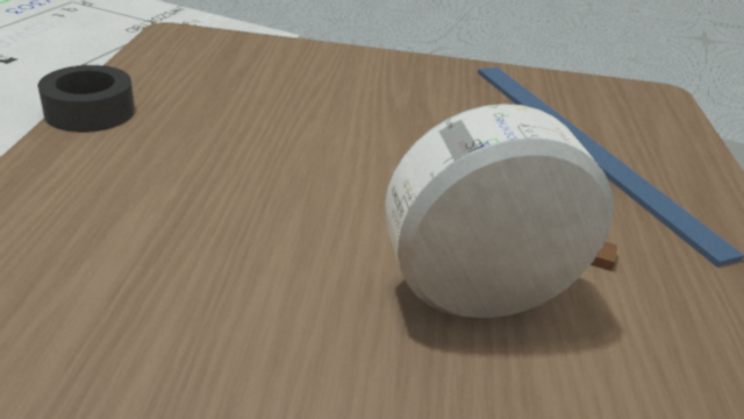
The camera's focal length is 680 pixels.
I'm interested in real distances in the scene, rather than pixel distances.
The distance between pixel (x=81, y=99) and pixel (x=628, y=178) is 12.0 inches.
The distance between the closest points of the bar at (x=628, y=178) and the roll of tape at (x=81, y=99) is 9.5 inches.
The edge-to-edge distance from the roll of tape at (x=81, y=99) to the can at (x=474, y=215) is 7.5 inches.
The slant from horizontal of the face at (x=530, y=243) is 90 degrees.
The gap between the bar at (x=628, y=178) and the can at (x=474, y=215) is 3.4 inches.
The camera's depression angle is 35 degrees.
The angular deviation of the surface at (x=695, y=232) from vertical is 89 degrees.
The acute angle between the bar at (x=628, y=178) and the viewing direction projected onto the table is 26 degrees.
